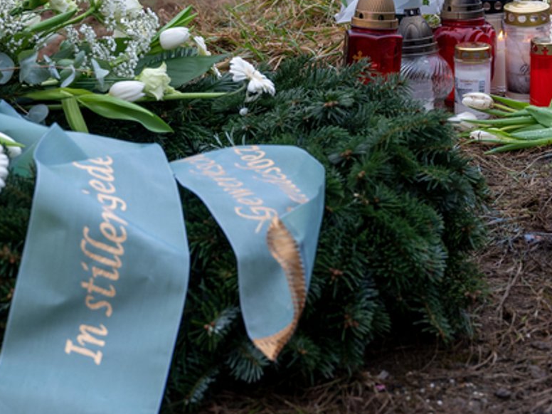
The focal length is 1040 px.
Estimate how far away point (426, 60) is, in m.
3.025
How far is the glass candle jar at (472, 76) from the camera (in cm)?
321.5
